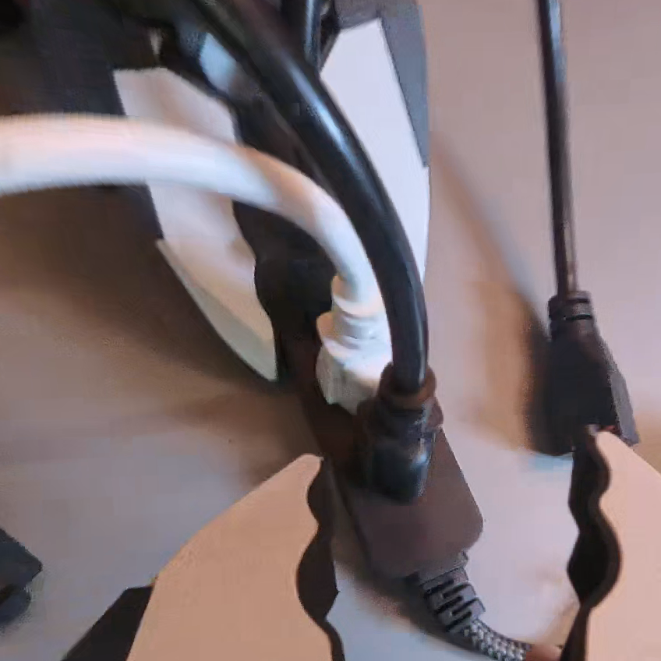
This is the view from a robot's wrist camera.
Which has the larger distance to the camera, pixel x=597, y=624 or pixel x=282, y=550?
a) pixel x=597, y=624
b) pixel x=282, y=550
b
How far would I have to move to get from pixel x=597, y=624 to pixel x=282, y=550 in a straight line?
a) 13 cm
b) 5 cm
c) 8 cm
b
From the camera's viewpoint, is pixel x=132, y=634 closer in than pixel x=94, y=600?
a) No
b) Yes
b
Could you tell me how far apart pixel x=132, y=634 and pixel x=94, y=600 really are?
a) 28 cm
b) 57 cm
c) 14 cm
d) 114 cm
c
